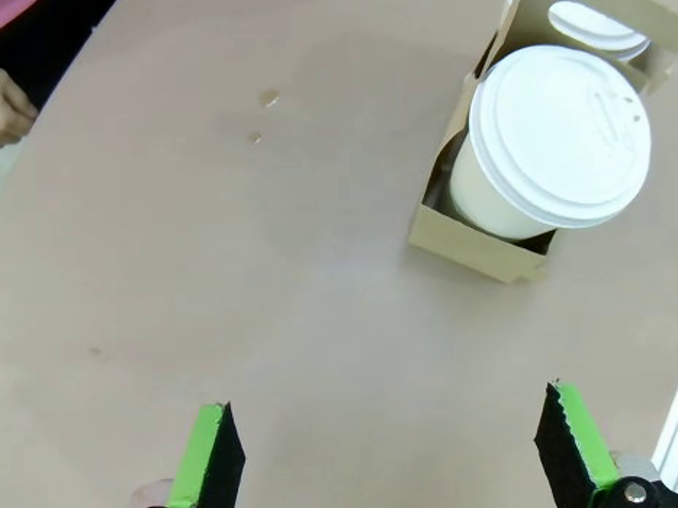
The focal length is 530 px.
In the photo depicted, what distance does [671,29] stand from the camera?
7.40 inches

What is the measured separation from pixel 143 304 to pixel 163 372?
55 millimetres

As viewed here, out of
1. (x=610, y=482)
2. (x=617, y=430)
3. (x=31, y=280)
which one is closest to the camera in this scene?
(x=610, y=482)

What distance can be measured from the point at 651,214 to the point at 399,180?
0.699 feet

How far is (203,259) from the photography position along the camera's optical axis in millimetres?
394

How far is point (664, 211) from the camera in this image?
384mm

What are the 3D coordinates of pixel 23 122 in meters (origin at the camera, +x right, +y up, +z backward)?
(-0.343, 0.145, -0.492)

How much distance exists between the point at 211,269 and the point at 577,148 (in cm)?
27.7

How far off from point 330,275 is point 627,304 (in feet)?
0.768

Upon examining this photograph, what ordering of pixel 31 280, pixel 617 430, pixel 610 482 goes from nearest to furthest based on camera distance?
pixel 610 482
pixel 617 430
pixel 31 280

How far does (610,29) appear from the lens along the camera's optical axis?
214mm

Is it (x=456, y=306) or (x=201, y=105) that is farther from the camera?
(x=201, y=105)

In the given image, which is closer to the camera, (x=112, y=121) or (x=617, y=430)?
(x=617, y=430)

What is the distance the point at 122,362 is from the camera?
380mm

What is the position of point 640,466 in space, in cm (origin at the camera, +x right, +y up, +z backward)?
(6.5, -4.6, -9.4)

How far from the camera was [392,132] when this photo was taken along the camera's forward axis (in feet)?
1.337

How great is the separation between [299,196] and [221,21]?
0.623ft

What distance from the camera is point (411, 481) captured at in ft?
1.148

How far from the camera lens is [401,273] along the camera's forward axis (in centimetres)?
38.3

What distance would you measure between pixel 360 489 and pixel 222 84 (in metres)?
0.340

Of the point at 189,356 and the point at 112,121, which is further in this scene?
the point at 112,121

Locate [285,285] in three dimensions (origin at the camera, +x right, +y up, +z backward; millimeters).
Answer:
(-40, -23, -386)

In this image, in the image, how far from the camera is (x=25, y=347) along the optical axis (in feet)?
1.269
